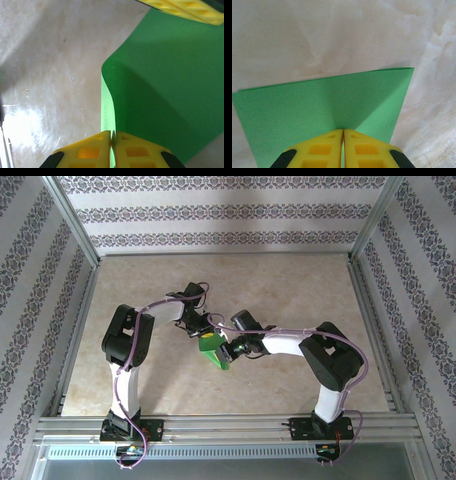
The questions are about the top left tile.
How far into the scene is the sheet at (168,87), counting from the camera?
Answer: The camera is 10.2 centimeters from the sheet at (168,87).
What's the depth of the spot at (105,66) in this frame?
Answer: Maybe 13.7 centimeters.
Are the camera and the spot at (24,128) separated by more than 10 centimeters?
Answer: yes
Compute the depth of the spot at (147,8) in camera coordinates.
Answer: It's 12.1 centimeters away.
